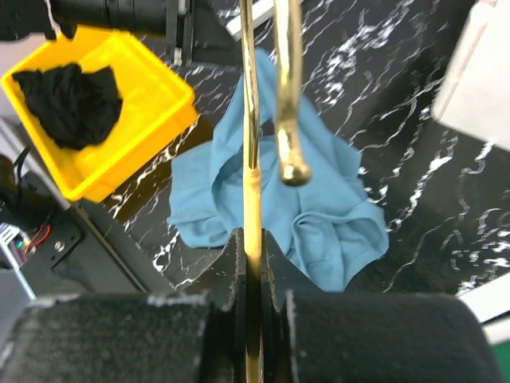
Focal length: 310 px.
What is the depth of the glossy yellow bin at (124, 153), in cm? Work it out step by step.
True span ~ 24.4 cm
Edge pixels: (38, 150), (153, 54)
Span in pixels = sqrt((153 - 38)**2 + (150 - 54)**2) = 150 px
Distance = focal length * true span / span in pixels = 310 * 24.4 / 150 = 50.4 cm
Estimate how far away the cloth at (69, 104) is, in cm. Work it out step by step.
True span ~ 15.1 cm
Edge pixels: (34, 115), (117, 90)
Span in pixels = sqrt((117 - 34)**2 + (115 - 90)**2) = 87 px
Distance = focal length * true span / span in pixels = 310 * 15.1 / 87 = 53.8 cm
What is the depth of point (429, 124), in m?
0.428
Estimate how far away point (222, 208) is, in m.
0.427
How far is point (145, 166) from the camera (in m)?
0.514
